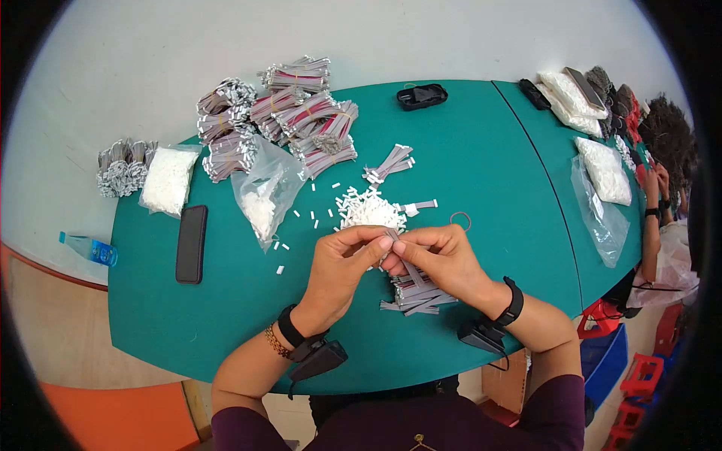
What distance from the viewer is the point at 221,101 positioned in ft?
1.19

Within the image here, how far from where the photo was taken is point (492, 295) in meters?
0.21

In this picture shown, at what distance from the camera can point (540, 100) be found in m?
0.41

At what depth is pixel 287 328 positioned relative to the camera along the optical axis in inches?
9.39

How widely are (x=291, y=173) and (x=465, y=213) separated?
0.924 ft

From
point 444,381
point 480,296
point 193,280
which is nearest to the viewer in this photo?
point 480,296

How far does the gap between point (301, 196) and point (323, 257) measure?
179 mm

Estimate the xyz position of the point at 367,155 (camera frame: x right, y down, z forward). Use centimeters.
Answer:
(2.6, -11.4, 40.0)

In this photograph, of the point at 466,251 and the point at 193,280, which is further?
the point at 193,280

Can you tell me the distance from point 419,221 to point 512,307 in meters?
0.20

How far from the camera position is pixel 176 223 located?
0.40 m

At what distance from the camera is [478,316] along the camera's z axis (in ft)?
0.81

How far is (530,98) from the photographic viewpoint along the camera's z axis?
425mm

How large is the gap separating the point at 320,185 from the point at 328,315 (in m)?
0.23

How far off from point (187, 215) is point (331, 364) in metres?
0.41

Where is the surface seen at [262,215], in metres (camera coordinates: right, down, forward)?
(-0.151, -0.007, 0.367)

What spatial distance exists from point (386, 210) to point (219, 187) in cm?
33.6

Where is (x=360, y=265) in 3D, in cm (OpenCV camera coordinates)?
(0.8, 4.7, 23.2)

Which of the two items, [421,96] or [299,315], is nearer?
[299,315]

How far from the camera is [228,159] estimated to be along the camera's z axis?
0.39m

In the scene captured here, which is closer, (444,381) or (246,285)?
(246,285)

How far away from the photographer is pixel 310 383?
0.30 meters

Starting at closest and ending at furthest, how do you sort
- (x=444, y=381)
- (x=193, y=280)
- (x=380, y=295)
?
(x=380, y=295), (x=193, y=280), (x=444, y=381)
